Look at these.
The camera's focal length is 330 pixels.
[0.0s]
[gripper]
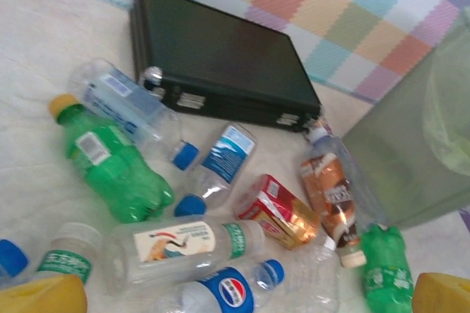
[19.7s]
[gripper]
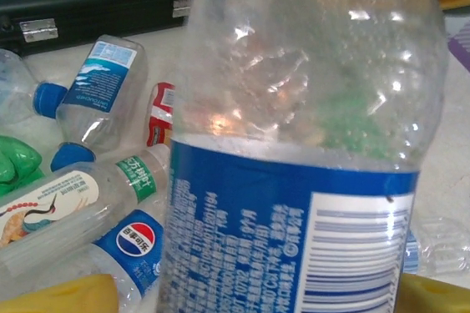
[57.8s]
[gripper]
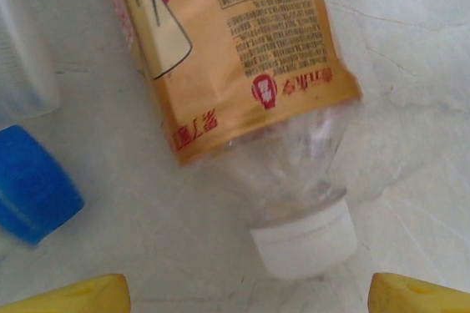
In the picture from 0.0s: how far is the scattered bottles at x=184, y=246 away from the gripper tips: 21.4 cm in a straight line.
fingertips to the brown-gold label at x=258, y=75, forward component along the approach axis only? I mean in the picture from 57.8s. About 0.6 cm along the axis.
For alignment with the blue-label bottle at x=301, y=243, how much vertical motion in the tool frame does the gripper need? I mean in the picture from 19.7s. 3.2 cm up relative to the gripper axis.
